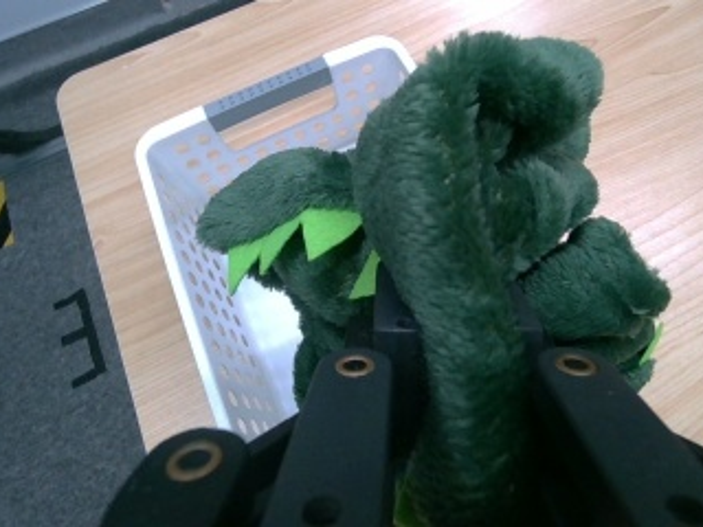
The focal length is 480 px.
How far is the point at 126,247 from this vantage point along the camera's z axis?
35.2 cm

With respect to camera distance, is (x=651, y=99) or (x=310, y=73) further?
(x=651, y=99)

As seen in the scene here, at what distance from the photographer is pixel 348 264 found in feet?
0.358

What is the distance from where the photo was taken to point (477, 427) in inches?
2.90

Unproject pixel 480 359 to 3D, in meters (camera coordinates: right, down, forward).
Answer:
(0.021, 0.015, 0.075)

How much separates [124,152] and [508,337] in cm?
38.1

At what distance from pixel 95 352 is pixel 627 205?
0.983m

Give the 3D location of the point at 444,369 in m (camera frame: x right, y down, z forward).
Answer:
(0.015, 0.017, 0.076)

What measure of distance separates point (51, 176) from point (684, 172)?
125.3 centimetres

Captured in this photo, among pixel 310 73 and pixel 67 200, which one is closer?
pixel 310 73

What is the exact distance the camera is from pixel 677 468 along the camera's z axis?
0.163ft

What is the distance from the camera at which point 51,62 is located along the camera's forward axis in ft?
4.200

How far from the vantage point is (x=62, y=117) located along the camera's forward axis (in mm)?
407

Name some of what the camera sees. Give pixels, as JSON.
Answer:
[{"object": "plush", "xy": [484, 220]}, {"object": "basket", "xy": [187, 209]}]

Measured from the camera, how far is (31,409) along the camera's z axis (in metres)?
0.956

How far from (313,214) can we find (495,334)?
50 millimetres

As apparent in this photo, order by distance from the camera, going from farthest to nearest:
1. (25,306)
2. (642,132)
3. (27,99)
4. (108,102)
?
(27,99), (25,306), (108,102), (642,132)

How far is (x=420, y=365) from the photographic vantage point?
80mm
